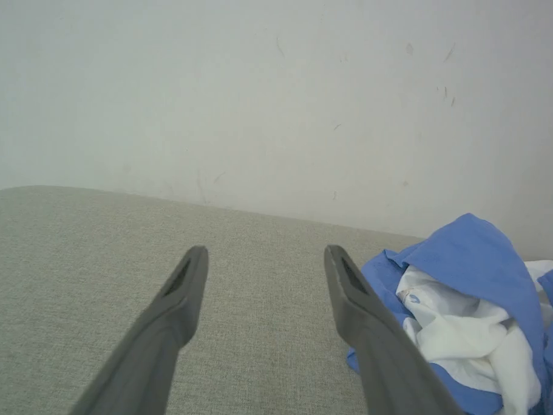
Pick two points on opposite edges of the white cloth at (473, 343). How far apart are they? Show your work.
Physical size ≈ 14.8 cm
Endpoints: (409, 266), (528, 409)
Size in the image = √((528 − 409)² + (409 − 266)²) = 186 px
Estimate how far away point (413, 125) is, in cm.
51.7
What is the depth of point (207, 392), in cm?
18.9
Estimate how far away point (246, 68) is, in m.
0.487
